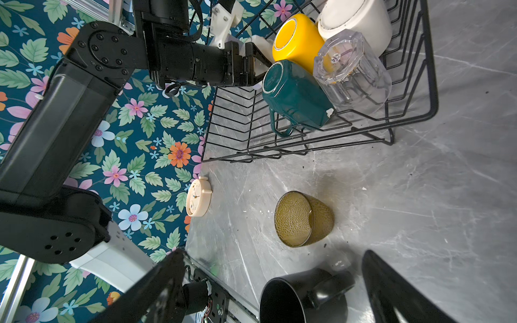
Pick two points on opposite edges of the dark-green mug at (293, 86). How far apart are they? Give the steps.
Physical size ≈ 10.2 cm
Opposite edges: (286, 60), (304, 126)
Size in the image = sqrt((304 - 286)^2 + (126 - 60)^2) = 68 px
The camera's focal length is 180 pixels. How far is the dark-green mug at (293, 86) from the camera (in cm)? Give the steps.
Depth = focal length * physical size / size in the image = 180 * 10.2 / 68 = 27.0 cm
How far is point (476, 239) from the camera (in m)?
0.18
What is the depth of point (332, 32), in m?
0.25
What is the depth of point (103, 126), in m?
0.63
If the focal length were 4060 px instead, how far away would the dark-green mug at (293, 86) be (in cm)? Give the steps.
Depth = focal length * physical size / size in the image = 4060 * 10.2 / 68 = 609.0 cm
